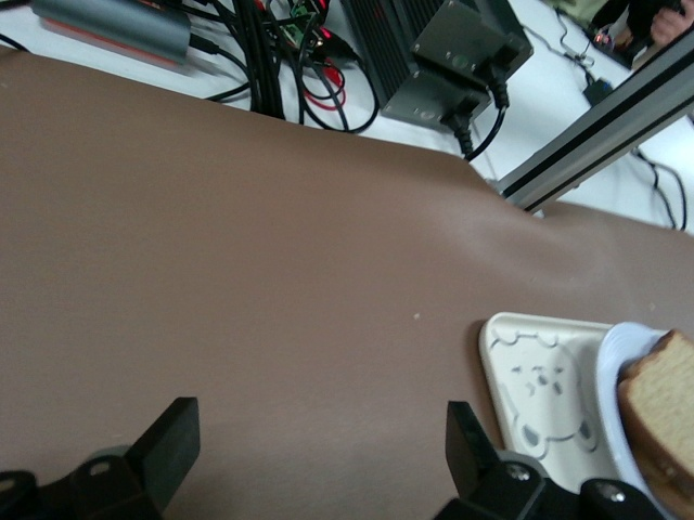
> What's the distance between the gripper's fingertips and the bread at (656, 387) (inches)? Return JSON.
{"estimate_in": 12.8}
